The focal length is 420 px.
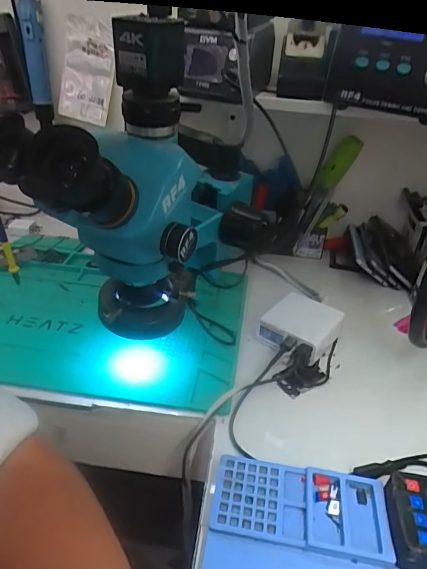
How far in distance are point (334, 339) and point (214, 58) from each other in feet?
1.33

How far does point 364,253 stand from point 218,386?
1.193ft

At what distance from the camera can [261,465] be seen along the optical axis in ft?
1.31

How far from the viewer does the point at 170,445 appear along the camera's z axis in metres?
0.49

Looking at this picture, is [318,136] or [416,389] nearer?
[416,389]

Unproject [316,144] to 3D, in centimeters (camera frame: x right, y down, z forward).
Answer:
(16.4, -22.3, 66.8)

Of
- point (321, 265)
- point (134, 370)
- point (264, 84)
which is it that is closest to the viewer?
point (134, 370)

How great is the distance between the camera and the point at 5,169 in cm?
30.5

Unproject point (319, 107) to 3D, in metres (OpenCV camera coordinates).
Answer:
(0.147, -0.246, 0.582)

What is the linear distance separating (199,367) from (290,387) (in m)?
0.11

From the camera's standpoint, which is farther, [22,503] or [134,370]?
[134,370]

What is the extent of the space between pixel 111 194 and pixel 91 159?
2.9cm

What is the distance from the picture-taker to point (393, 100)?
0.50 m

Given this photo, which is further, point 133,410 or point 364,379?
point 364,379

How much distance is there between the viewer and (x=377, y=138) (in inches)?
24.49

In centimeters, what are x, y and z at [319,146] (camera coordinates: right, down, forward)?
(16.8, -21.9, 66.5)

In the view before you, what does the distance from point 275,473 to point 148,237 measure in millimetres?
247

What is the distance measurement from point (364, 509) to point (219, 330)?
278 millimetres

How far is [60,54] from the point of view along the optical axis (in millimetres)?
791

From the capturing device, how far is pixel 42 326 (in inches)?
23.02

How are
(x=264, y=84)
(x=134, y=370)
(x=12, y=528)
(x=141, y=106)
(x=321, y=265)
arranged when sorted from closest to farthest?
(x=12, y=528)
(x=141, y=106)
(x=134, y=370)
(x=264, y=84)
(x=321, y=265)

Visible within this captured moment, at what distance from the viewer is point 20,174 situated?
297mm

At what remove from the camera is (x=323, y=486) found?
1.259 ft
